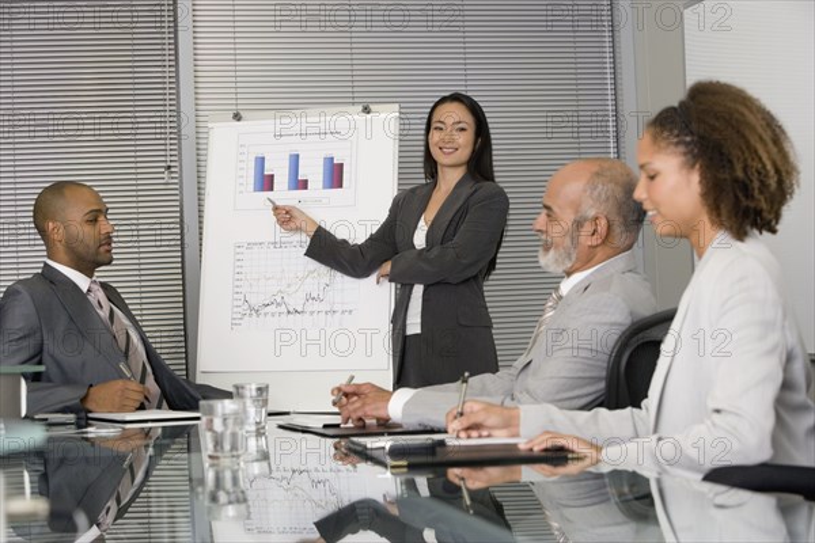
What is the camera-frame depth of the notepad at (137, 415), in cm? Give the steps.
Edges: (88, 417), (200, 413)
Actual size parallel to the image plane ≈ 29.4 cm
Size in pixels = √((200 - 88)² + (417 - 413)²) = 112 px
Focal length ≈ 1160 px
Depth = focal length · actual size / size in pixels = 1160 · 29.4 / 112 = 304.5 cm
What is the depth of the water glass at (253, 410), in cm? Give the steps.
Edges: (250, 382), (251, 431)
Actual size parallel to the image plane ≈ 10.0 cm
Size in pixels = √((251 - 250)² + (431 - 382)²) = 49 px
Depth = focal length · actual size / size in pixels = 1160 · 10.0 / 49 = 236.7 cm
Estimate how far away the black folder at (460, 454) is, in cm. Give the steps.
Edges: (355, 454), (573, 454)
Actual size parallel to the image plane ≈ 34.1 cm
Size in pixels = 573 - 355 = 218 px
Depth = focal length · actual size / size in pixels = 1160 · 34.1 / 218 = 181.4 cm
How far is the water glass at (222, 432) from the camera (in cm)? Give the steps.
Edges: (222, 399), (222, 459)
Actual size parallel to the image plane ≈ 9.6 cm
Size in pixels = 459 - 399 = 60 px
Depth = focal length · actual size / size in pixels = 1160 · 9.6 / 60 = 185.6 cm
